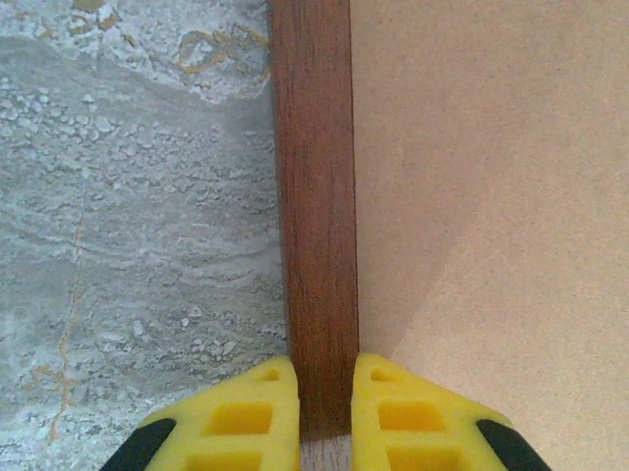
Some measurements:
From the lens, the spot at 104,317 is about 0.090 m away.
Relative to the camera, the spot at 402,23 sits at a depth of 0.090 m.
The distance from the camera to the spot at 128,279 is 0.089 m.
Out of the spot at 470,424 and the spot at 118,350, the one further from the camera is the spot at 118,350.
